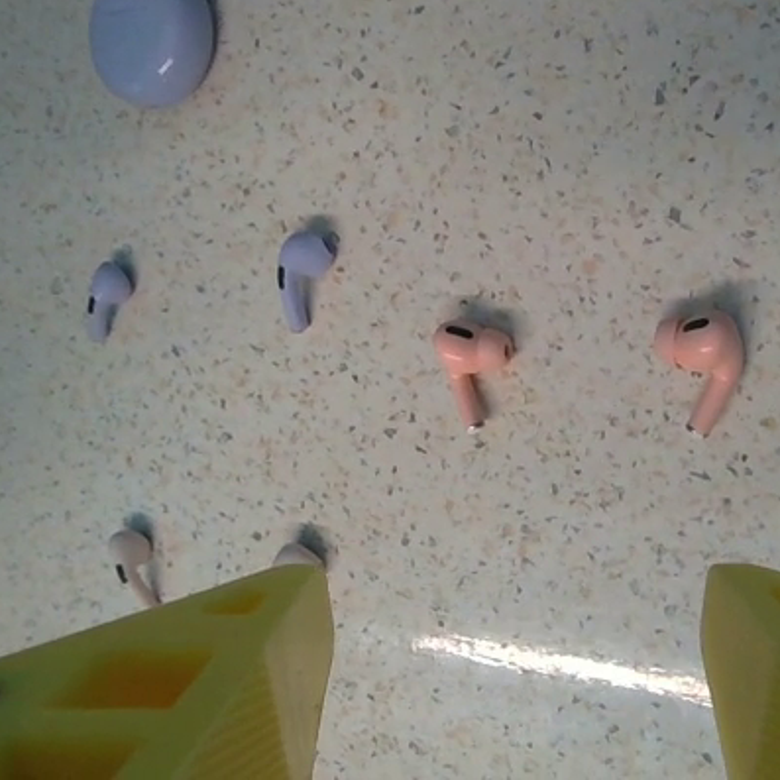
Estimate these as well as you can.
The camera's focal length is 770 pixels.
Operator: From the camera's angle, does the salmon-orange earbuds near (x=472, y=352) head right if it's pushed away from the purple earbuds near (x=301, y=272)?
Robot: yes
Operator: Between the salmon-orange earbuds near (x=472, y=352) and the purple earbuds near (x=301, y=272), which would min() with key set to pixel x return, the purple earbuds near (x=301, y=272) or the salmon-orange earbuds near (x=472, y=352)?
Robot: the purple earbuds
